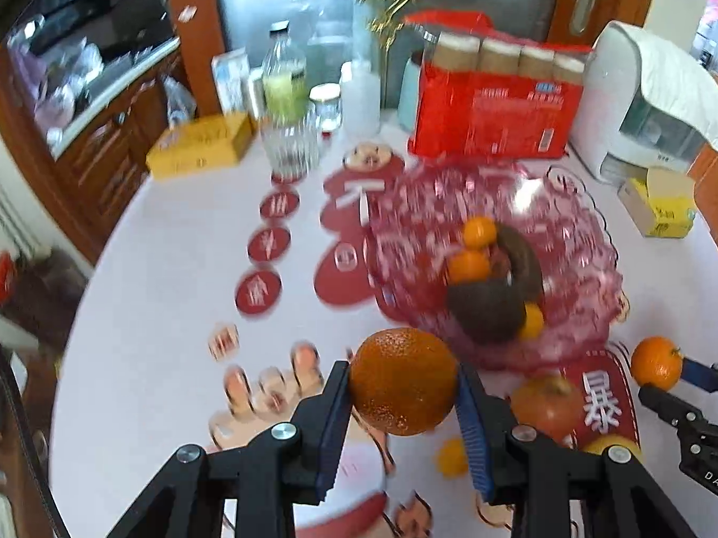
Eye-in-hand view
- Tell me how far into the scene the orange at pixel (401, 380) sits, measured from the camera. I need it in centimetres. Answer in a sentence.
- The camera's distance to the orange at pixel (401, 380) comes out to 10.1 cm.
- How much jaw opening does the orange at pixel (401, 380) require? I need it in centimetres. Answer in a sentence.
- The true width of the orange at pixel (401, 380) is 3.6 cm.
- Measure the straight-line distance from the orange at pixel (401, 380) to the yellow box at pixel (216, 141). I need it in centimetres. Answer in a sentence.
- The distance separating the orange at pixel (401, 380) and the yellow box at pixel (216, 141) is roughly 50.2 cm.
